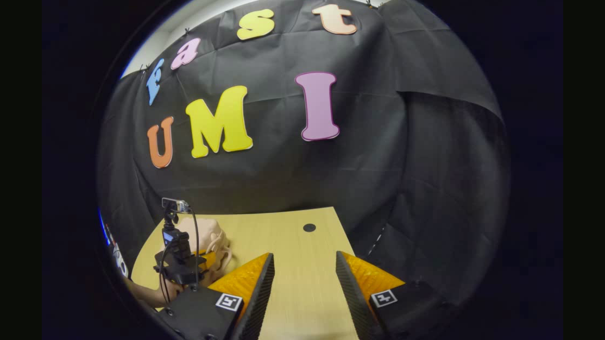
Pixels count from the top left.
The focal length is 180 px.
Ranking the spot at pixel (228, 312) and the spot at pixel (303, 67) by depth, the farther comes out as the spot at pixel (303, 67).
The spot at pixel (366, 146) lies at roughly eight hundred twenty millimetres from the camera.
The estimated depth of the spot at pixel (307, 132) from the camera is seven hundred twenty-nine millimetres.
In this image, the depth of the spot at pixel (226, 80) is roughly six hundred forty-one millimetres.
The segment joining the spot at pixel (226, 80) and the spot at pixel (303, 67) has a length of three hundred twenty-nine millimetres.
